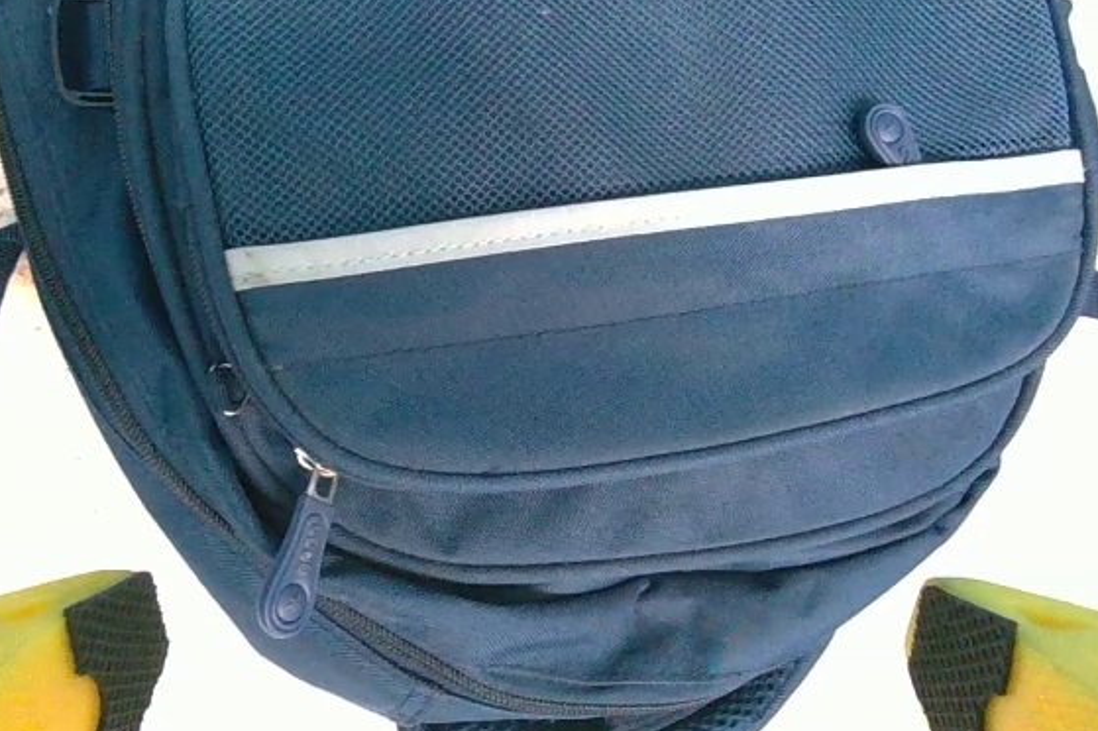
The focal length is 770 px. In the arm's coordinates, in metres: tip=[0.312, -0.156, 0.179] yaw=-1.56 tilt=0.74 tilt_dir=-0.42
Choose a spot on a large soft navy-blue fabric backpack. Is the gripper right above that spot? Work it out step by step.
Large soft navy-blue fabric backpack: pixel (564, 260)
Spot straight below the gripper: (386, 544)
Gap right in the image ≈ 0.034 m
Gap up in the image ≈ 0.068 m
Image right, in the arm's axes = (cos(yaw), sin(yaw)) = (cos(-1.56), sin(-1.56)) = (0.011, -1.000)
Image up, in the arm's axes = (-sin(yaw), cos(yaw)) = (1.000, 0.011)
Move = gap right × image right + gap up × image up = 0.034 × (0.011, -1.000) + 0.068 × (1.000, 0.011) = (0.068, -0.033) m
Goal = tip + move = (0.312, -0.156) + (0.068, -0.033) = (0.380, -0.189) m
Distance to move = √(0.068² + (-0.033)²) = 0.076 m
Lined up (within 0.02 m)? 0.076 ≥ 0.02, so no
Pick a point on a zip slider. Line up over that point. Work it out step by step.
Zip slider: pixel (289, 594)
Spot straight below the gripper: (386, 544)
Gap right in the image ≈ -0.023 m
Gap up in the image ≈ -0.009 m
Image right, in the arm's axes = (cos(yaw), sin(yaw)) = (cos(-1.56), sin(-1.56)) = (0.011, -1.000)
Image up, in the arm's axes = (-sin(yaw), cos(yaw)) = (1.000, 0.011)
Move = gap right × image right + gap up × image up = -0.023 × (0.011, -1.000) + (-0.009) × (1.000, 0.011) = (-0.009, 0.023) m
Goal = tip + move = (0.312, -0.156) + (-0.009, 0.023) = (0.303, -0.133) m
Distance to move = √((-0.009)² + 0.023²) = 0.025 m
Lined up before the move (within 0.02 m)? 0.025 ≥ 0.02, so no
